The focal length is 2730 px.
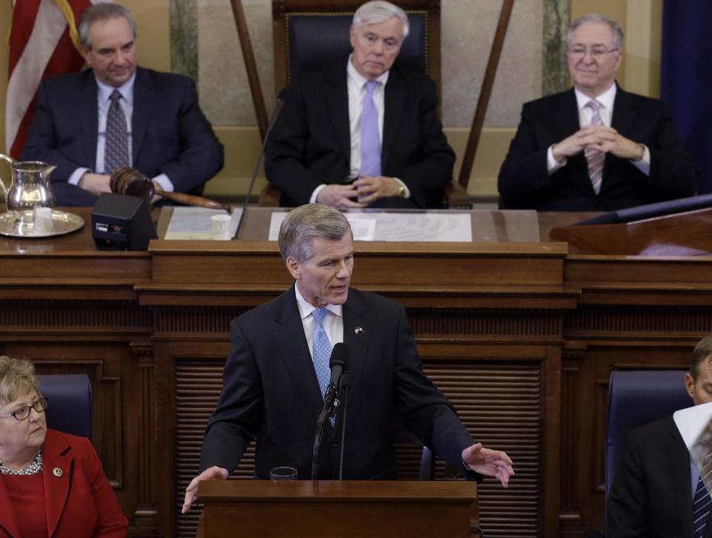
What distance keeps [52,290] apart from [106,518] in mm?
1234

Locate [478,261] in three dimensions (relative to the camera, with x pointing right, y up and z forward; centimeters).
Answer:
(36, 2, 814)

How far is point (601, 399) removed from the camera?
8.35 m

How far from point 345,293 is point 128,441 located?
5.57 feet

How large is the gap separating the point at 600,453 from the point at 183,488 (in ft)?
4.20

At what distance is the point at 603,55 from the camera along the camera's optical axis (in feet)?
34.0

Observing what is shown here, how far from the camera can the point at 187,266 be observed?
817 cm

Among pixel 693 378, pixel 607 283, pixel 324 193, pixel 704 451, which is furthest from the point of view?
pixel 324 193

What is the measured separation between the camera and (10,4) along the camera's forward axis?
40.5ft

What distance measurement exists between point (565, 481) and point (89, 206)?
97.9 inches

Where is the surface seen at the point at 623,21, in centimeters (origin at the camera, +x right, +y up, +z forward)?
(121, 112, 1234)

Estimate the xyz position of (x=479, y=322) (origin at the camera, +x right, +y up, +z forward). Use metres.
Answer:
(0.37, -0.16, 8.19)

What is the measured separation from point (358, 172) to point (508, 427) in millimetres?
3151

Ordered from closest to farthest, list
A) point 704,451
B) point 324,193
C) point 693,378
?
point 704,451
point 693,378
point 324,193

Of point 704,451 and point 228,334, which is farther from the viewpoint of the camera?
point 228,334

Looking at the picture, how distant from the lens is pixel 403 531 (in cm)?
573

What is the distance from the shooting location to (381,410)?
7101 mm

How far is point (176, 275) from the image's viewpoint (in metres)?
8.17

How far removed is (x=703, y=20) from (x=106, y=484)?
205 inches

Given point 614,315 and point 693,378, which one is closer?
point 693,378

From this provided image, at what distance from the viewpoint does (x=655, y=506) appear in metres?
6.87

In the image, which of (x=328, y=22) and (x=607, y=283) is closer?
(x=607, y=283)

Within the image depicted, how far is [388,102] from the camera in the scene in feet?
36.5
